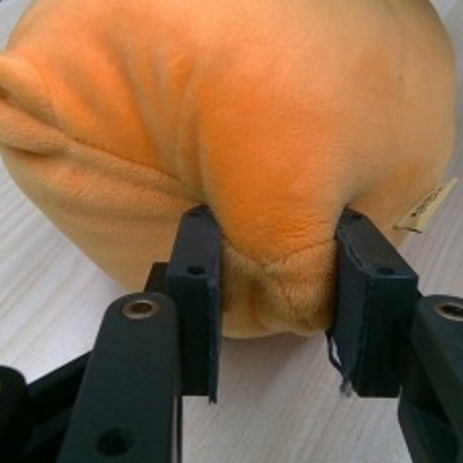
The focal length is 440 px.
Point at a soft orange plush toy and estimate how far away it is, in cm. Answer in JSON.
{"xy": [244, 94], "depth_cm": 9.9}
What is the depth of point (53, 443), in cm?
6.3
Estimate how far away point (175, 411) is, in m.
0.053
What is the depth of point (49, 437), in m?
0.062
